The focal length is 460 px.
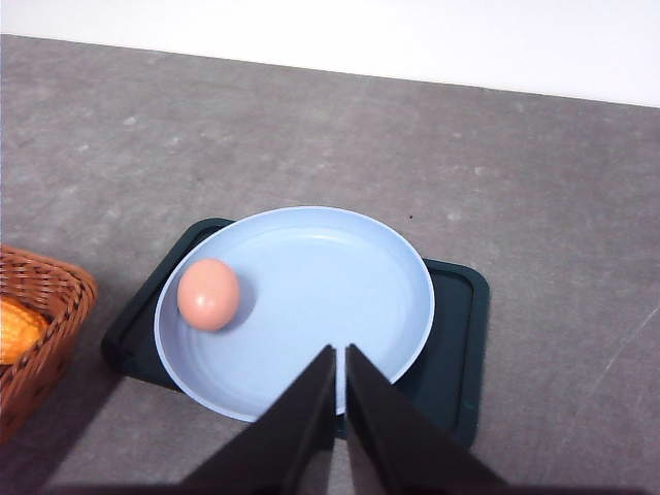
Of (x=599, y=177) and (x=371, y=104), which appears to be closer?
(x=599, y=177)

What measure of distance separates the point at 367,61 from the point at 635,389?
517 millimetres

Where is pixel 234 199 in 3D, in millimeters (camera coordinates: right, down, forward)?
(-104, -47, 466)

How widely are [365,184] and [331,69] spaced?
276 mm

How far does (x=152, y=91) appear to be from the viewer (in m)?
0.637

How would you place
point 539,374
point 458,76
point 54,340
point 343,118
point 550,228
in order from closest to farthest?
point 54,340
point 539,374
point 550,228
point 343,118
point 458,76

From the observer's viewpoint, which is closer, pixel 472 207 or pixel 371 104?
pixel 472 207

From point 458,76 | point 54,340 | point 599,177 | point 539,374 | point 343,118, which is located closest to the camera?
point 54,340

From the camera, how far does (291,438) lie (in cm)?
7.6

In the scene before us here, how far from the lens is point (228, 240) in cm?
38.7

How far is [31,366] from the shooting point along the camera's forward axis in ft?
0.868

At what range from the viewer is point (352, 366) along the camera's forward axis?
0.355ft

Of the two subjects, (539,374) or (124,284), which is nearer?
(539,374)

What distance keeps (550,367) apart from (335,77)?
489 millimetres

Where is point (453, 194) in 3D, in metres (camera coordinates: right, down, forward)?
(0.115, -0.052, 0.469)

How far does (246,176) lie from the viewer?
0.493 meters

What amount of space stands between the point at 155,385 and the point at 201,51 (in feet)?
1.848

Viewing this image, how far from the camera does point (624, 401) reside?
1.014 feet

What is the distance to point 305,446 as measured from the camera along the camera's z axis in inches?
2.94

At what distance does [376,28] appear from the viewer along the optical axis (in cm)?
62.1

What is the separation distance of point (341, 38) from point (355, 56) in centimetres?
2.9

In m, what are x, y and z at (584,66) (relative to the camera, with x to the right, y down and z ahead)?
(0.306, -0.224, 0.584)

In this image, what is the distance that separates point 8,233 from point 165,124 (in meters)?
0.218
